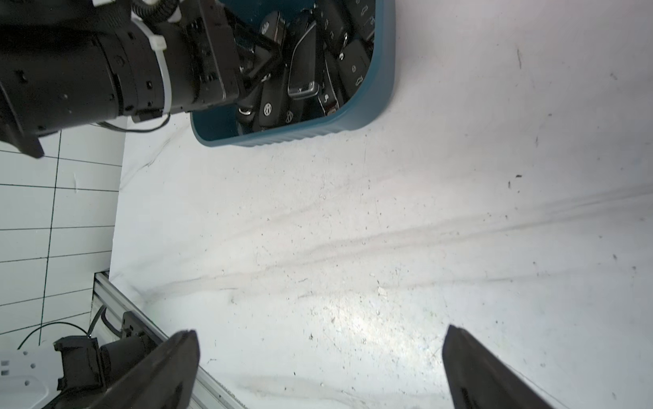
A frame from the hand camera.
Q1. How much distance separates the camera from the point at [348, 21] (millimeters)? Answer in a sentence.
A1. The depth of the point at [348, 21] is 252 mm.

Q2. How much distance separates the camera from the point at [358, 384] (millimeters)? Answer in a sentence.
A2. The depth of the point at [358, 384] is 254 mm.

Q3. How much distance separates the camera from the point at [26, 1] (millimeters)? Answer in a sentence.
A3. The depth of the point at [26, 1] is 118 mm.

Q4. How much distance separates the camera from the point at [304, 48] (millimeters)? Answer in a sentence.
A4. The depth of the point at [304, 48] is 269 mm.

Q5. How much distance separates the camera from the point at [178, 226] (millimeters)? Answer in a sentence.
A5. The depth of the point at [178, 226] is 446 mm.

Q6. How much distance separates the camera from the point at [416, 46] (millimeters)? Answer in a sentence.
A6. The depth of the point at [416, 46] is 238 mm.

